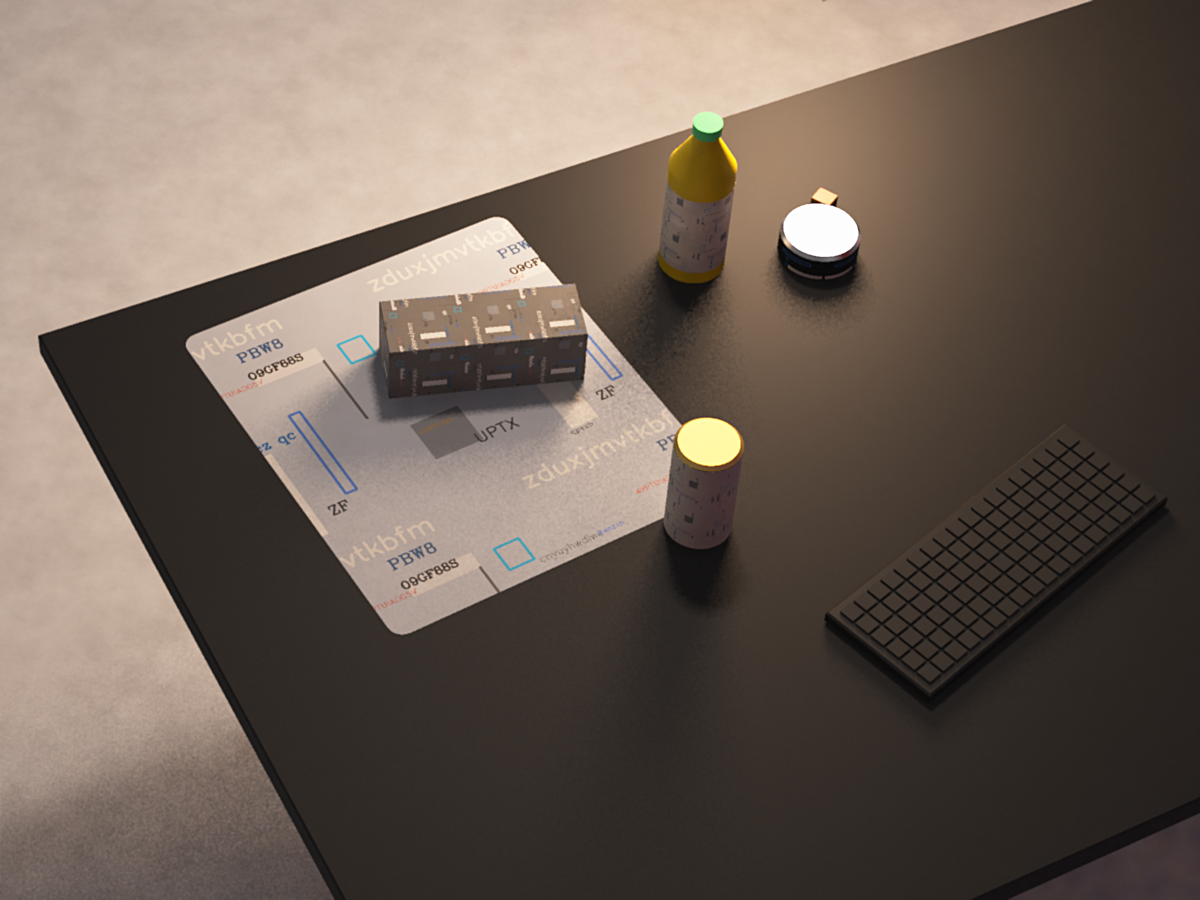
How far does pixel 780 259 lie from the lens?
2949mm

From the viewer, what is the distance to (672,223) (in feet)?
9.431

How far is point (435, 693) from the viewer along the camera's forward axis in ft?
8.387

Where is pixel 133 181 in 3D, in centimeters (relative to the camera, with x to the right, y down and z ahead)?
(-63.5, -36.6, 383.2)

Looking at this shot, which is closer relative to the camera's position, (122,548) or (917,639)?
(917,639)

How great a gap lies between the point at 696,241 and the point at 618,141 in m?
1.094

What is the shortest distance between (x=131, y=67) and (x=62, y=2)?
0.175 metres

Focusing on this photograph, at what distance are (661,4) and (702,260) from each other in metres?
1.332

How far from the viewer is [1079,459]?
9.094ft

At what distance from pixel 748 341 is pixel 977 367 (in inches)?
9.25

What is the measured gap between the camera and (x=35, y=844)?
10.260ft

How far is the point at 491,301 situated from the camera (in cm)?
279.4

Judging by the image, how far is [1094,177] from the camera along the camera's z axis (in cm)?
306.9

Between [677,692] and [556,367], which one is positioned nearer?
[677,692]

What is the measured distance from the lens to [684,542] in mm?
2679

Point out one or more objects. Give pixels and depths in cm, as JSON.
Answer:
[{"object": "box", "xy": [482, 340], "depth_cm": 275.8}]

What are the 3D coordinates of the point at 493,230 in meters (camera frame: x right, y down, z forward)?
(-0.112, -0.231, 2.955)

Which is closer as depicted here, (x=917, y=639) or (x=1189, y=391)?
(x=917, y=639)
